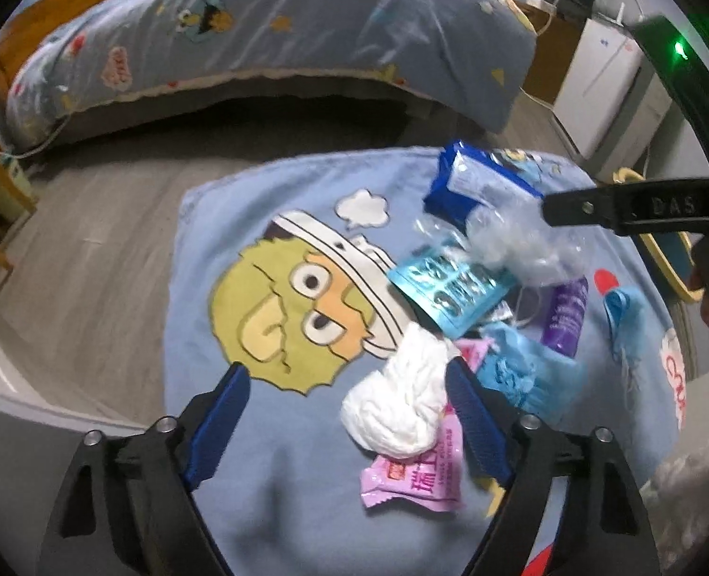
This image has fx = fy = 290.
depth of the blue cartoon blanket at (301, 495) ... 5.6 in
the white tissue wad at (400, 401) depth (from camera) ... 6.0 in
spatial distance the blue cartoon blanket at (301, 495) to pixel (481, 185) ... 10.1 in
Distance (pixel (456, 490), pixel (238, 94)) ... 30.7 in
